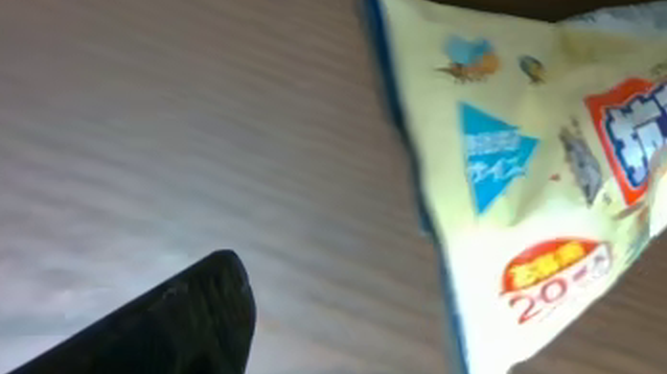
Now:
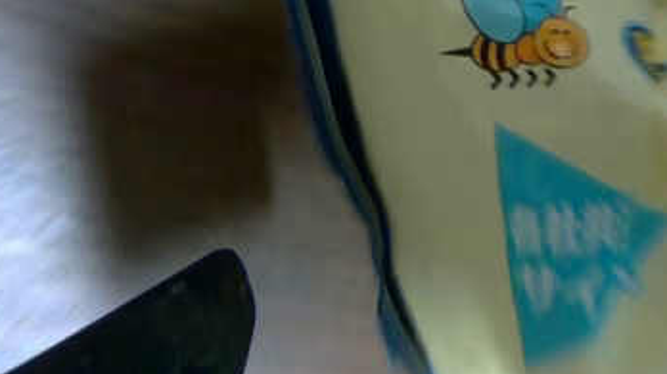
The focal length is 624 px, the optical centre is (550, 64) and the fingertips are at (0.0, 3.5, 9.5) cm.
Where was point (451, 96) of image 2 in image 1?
[439, 88]
